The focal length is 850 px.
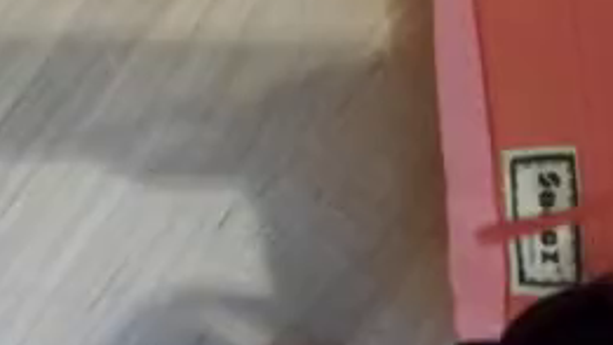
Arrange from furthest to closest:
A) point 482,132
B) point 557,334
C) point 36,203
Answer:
point 36,203 → point 482,132 → point 557,334

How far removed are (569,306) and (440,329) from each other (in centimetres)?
8.0

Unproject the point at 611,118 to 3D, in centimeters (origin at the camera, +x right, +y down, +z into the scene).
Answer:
(6.4, -1.2, 17.5)

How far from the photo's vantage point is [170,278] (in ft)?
0.769

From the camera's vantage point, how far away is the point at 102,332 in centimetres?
23.2

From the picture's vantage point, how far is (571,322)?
16.3 centimetres

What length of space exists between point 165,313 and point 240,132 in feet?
0.172

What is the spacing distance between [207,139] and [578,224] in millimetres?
104

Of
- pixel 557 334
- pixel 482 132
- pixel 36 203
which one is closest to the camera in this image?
pixel 557 334

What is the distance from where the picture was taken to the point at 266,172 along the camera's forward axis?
0.238m

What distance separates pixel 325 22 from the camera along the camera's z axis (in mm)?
242

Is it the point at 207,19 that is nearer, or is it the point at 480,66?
the point at 480,66

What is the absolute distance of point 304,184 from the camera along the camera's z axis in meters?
0.239

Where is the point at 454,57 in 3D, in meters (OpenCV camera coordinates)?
(0.036, -0.027, 0.205)

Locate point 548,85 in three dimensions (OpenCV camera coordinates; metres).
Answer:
(0.054, -0.019, 0.187)

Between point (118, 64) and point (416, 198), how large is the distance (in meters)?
0.086

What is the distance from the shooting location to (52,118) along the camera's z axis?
0.763ft

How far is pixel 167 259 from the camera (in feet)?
0.769

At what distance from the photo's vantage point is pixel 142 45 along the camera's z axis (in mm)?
236

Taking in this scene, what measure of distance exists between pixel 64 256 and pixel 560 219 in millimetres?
127

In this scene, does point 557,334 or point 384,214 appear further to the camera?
point 384,214
